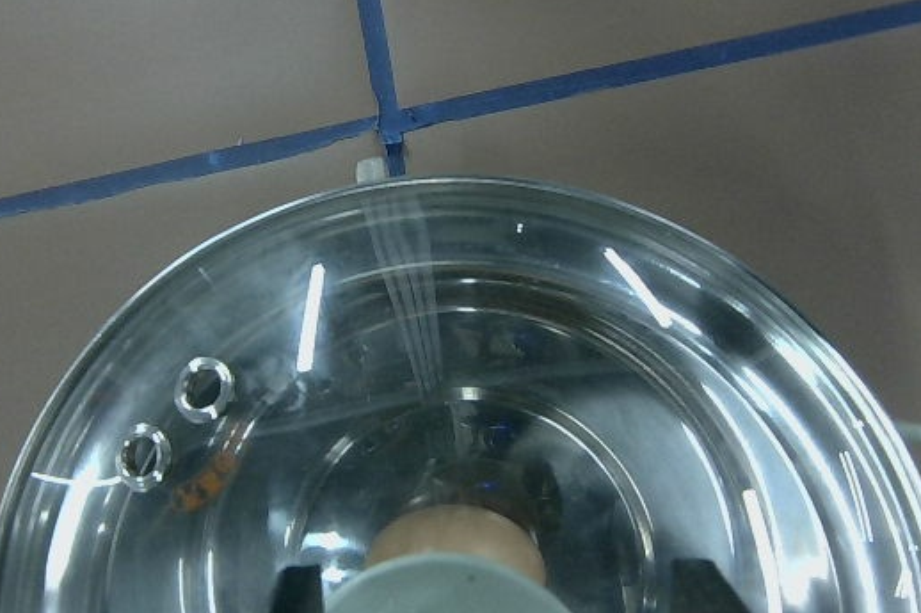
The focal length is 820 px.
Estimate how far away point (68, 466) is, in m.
0.219
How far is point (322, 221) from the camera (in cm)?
22.1
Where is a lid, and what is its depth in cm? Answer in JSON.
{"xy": [141, 532], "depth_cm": 23.5}
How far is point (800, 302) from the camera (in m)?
0.332
